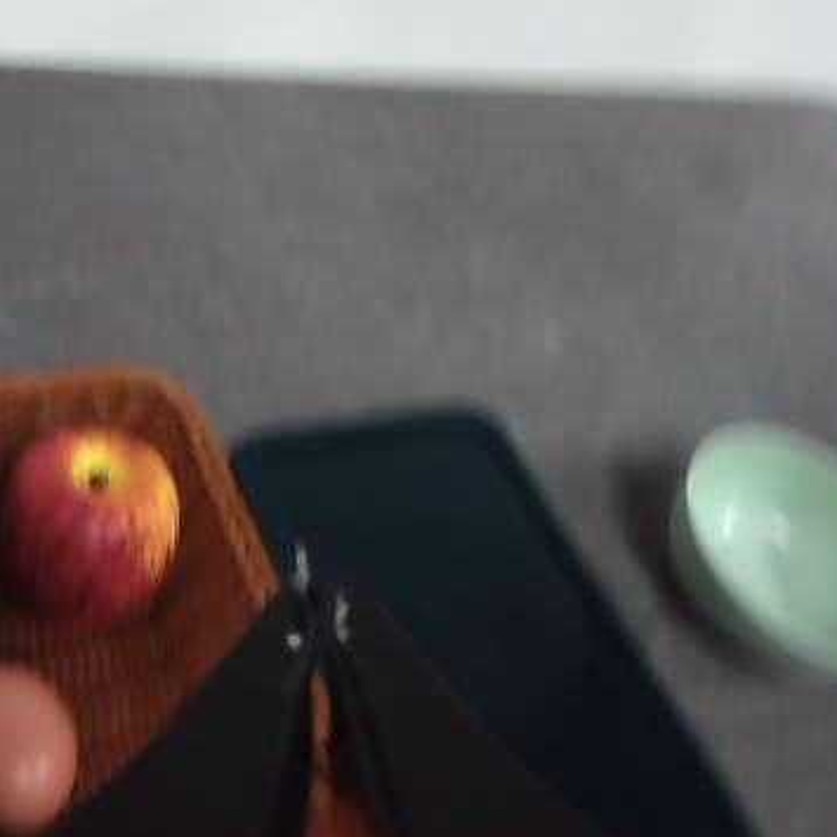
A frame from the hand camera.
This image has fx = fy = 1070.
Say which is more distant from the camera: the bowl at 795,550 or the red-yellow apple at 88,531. bowl
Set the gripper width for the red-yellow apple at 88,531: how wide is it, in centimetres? 6.6
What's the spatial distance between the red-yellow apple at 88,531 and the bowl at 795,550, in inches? 16.2
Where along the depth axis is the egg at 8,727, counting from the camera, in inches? 14.5
